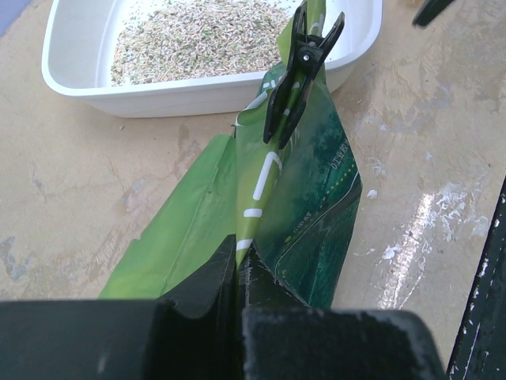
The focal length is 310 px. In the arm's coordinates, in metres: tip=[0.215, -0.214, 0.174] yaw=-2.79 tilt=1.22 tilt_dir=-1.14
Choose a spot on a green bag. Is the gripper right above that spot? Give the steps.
Green bag: at (312, 186)
Where the gripper would land: (279, 278)
Offset right in the picture ≈ 0.036 m
Offset up in the picture ≈ 0.039 m
Picture right, in the arm's axes = (cos(yaw), sin(yaw)) = (cos(-2.79), sin(-2.79)) = (-0.939, -0.344)
Picture up, in the arm's axes = (-sin(yaw), cos(yaw)) = (0.344, -0.939)
Move = offset right * picture right + offset up * picture up = 0.036 * (-0.939, -0.344) + 0.039 * (0.344, -0.939) = (-0.020, -0.049) m
Target = tip + move = (0.215, -0.214) + (-0.020, -0.049) = (0.195, -0.263) m
Distance to move = sqrt((-0.020)^2 + (-0.049)^2) = 0.053 m
Lined up (within 0.02 m)? 0.053 >= 0.02, so no
